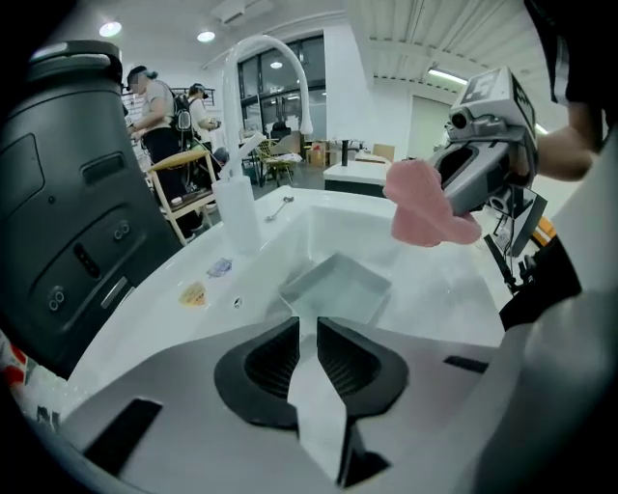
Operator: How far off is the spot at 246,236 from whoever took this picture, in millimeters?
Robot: Maybe 221 millimetres.
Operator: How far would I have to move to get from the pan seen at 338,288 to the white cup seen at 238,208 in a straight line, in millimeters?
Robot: That's roughly 271 millimetres.
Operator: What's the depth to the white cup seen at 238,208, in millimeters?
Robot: Somewhere near 193 millimetres.
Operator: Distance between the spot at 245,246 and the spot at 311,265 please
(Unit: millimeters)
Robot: The distance is about 210 millimetres.
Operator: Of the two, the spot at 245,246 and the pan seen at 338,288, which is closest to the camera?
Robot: The spot at 245,246 is closer to the camera.
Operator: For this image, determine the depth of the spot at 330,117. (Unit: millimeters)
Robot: About 3658 millimetres.
